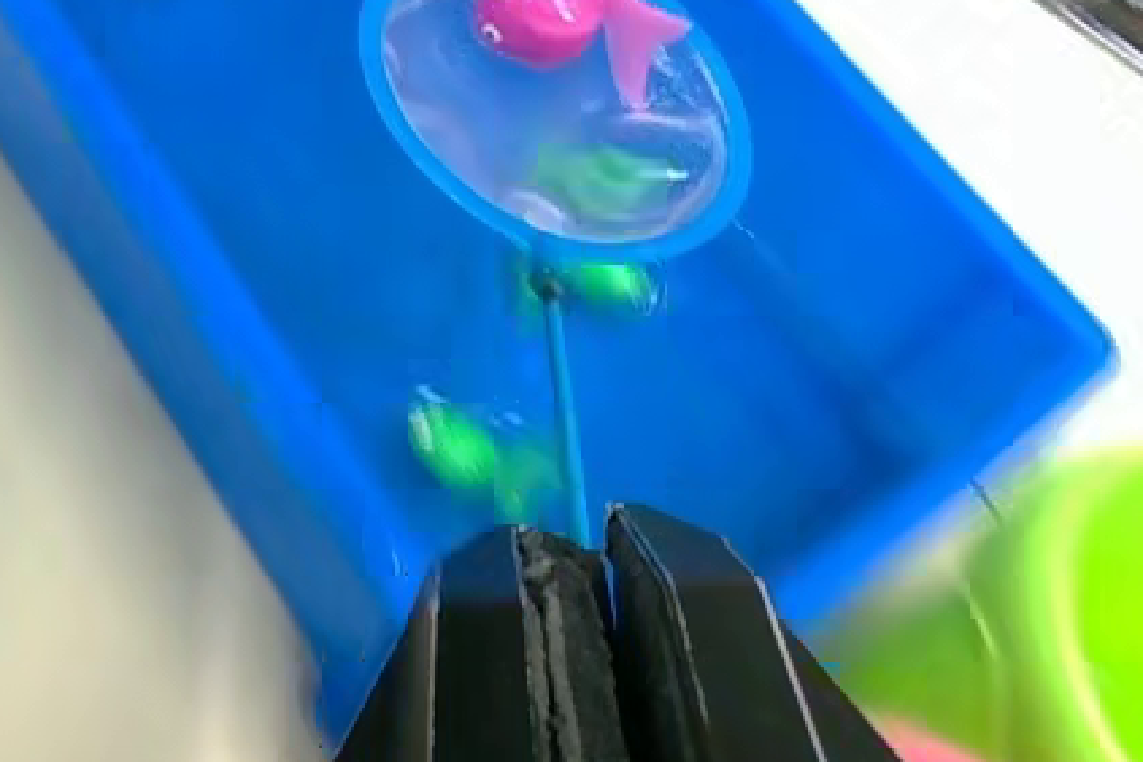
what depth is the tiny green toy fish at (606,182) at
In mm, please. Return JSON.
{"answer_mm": 191}
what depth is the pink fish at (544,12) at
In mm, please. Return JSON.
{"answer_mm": 196}
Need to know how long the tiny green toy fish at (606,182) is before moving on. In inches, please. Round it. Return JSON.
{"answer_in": 1}
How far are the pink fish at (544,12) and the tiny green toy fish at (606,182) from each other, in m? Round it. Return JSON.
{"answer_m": 0.03}
